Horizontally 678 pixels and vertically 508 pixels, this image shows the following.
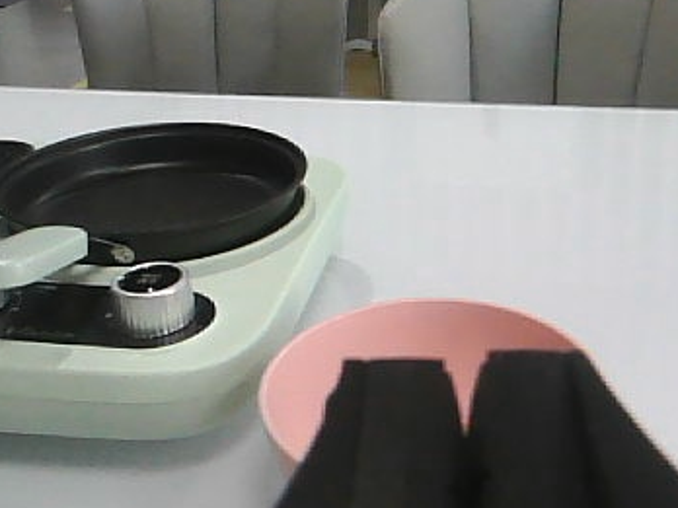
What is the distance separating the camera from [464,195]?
696 mm

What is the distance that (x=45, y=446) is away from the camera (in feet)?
1.49

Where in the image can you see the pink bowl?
(334, 372)

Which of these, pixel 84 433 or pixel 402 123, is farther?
pixel 402 123

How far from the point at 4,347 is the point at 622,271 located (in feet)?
1.15

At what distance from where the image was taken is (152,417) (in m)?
0.40

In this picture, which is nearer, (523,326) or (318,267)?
(523,326)

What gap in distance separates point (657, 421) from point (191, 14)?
59.48 inches

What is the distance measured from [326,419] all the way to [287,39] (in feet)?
5.65

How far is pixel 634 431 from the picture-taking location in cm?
9.5

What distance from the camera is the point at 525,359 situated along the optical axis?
0.371ft

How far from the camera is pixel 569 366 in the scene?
0.11 meters

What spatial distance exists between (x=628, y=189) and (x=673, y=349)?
0.23 m

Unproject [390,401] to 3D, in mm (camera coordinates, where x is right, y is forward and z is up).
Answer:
(6, 104, -16)

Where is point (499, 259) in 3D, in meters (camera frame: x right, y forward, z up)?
(0.101, 0.600, -0.004)

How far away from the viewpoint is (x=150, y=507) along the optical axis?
1.358 feet

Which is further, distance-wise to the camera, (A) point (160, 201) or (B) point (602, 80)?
(B) point (602, 80)

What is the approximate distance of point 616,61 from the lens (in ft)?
4.17
